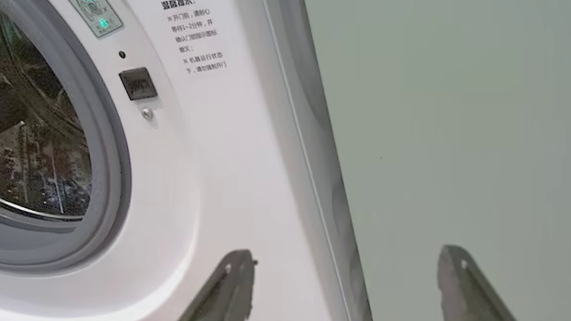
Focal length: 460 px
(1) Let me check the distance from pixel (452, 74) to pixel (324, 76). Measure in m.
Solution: 0.084
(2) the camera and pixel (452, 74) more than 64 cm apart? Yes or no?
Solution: No
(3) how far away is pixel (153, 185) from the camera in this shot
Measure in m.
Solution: 0.409
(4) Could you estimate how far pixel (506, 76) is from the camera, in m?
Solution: 0.283
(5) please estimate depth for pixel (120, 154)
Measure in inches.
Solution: 15.8
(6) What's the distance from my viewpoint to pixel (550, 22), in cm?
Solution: 26.2
